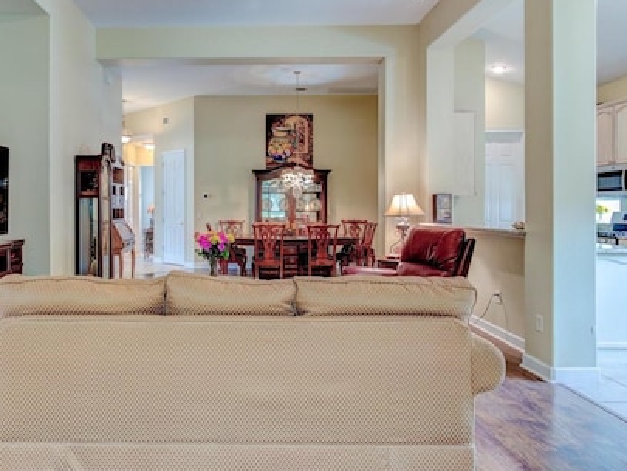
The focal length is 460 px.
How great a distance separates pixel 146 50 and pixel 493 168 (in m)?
5.05

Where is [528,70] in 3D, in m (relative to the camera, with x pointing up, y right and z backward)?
(1.20, 1.52, -3.47)

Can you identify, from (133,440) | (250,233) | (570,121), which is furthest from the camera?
(250,233)

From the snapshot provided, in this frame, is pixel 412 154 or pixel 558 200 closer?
pixel 558 200

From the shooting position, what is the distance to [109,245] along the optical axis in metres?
4.58

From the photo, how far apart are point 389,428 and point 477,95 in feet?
15.8

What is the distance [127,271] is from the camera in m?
7.68

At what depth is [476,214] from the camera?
580 centimetres

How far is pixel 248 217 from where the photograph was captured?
26.9 ft

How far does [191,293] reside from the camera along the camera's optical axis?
5.86 ft

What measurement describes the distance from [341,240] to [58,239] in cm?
353

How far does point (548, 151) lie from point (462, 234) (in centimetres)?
96

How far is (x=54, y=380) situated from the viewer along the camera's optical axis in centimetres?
163

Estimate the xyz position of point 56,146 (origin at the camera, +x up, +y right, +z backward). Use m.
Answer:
(0.82, -2.38, -3.87)

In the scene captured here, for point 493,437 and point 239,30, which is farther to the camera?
point 239,30

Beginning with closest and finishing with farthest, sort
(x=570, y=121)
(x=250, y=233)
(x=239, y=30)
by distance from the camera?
(x=570, y=121) → (x=239, y=30) → (x=250, y=233)

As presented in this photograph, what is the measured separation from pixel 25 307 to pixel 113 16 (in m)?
4.11

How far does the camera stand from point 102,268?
444 centimetres

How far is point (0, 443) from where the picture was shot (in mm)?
1625

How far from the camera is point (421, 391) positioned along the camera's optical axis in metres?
1.84

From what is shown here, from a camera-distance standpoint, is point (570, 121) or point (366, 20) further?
point (366, 20)

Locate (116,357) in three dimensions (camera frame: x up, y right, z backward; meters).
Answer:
(-0.46, -0.74, -1.66)

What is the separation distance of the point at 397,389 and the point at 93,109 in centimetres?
465
